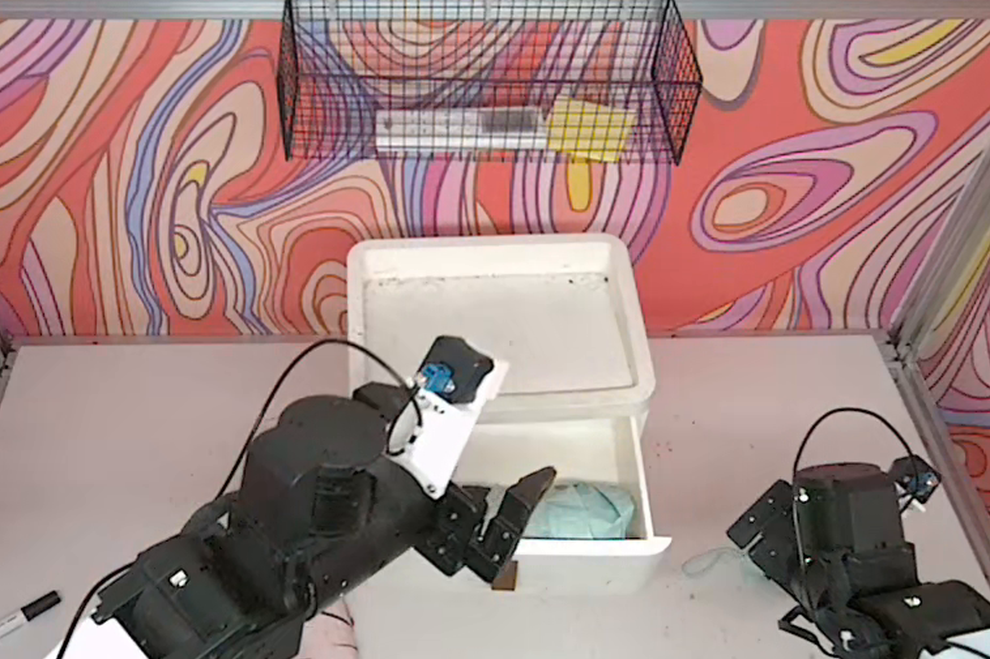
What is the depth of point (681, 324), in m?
1.26
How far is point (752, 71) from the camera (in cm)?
100.1
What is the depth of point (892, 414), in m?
1.16
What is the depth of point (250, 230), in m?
1.15
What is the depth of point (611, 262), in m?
0.93
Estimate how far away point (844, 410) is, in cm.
68.9
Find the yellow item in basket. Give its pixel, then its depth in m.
(587, 128), 0.924 m
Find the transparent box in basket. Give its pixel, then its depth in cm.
(489, 128), 83.8 cm
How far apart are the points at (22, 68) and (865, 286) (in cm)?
102.3
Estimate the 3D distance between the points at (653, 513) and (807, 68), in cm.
53.1
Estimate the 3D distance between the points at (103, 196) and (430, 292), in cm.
43.2
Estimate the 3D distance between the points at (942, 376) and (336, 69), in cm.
83.8
